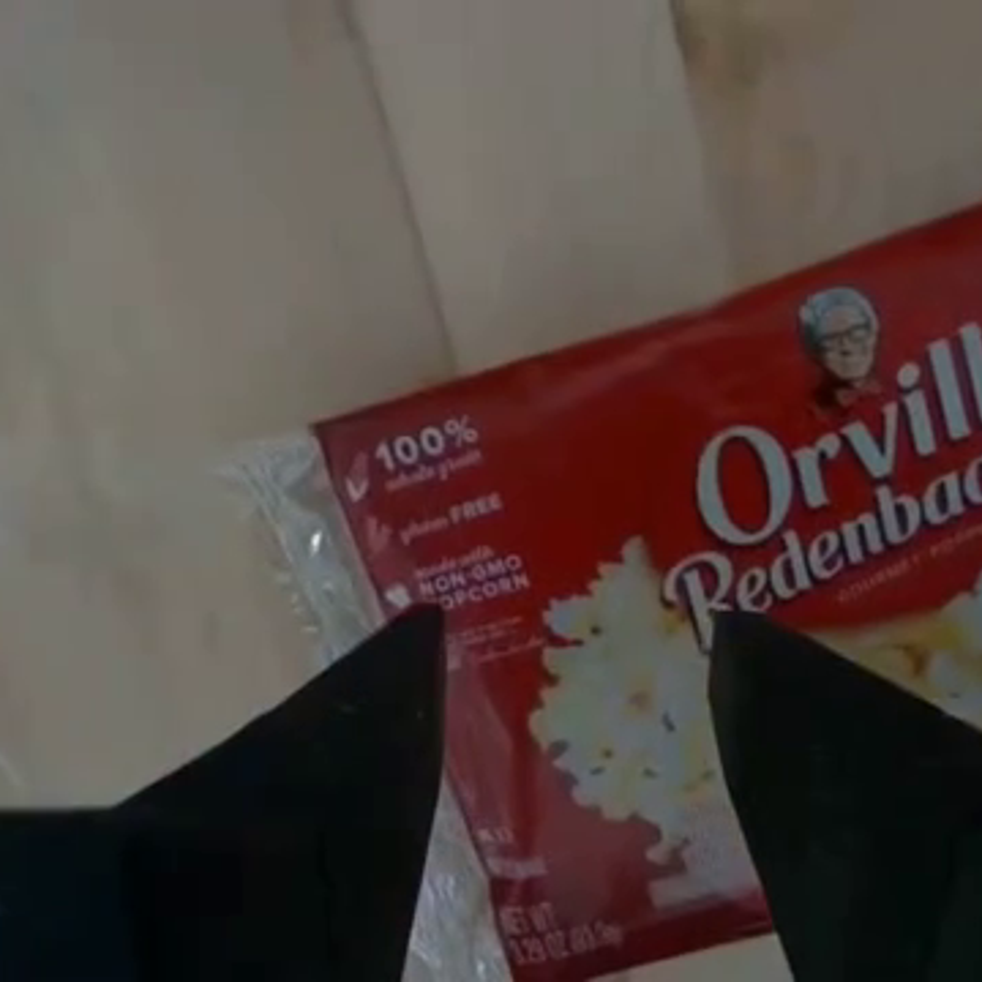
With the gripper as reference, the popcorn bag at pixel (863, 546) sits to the right.
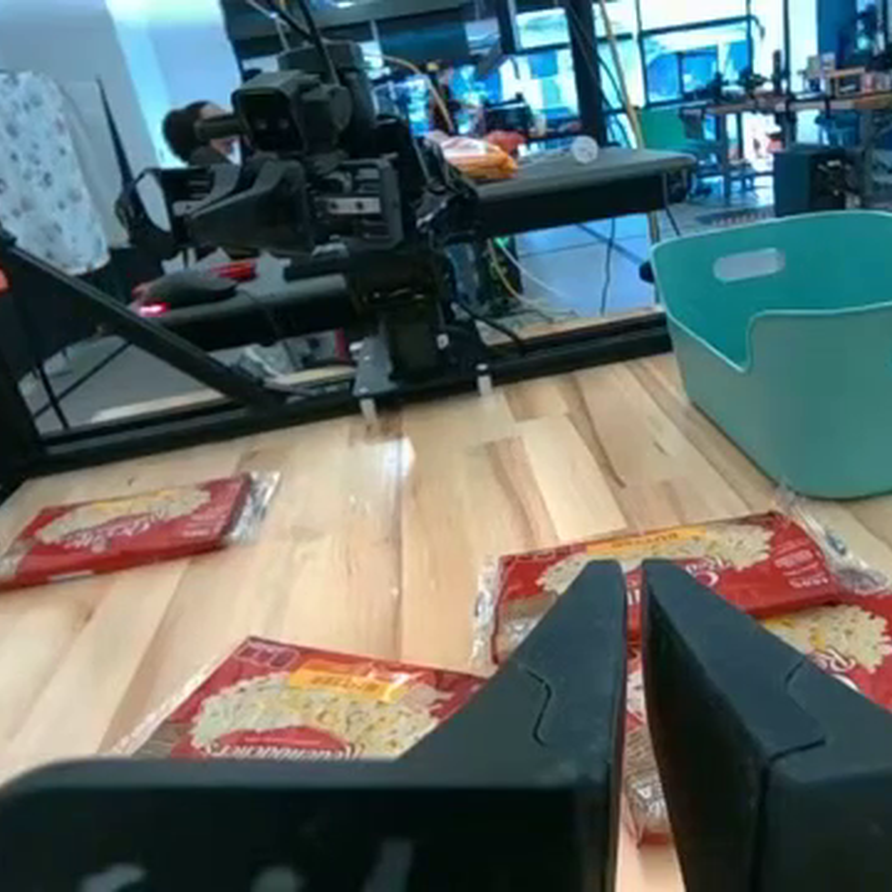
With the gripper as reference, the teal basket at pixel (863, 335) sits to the right.
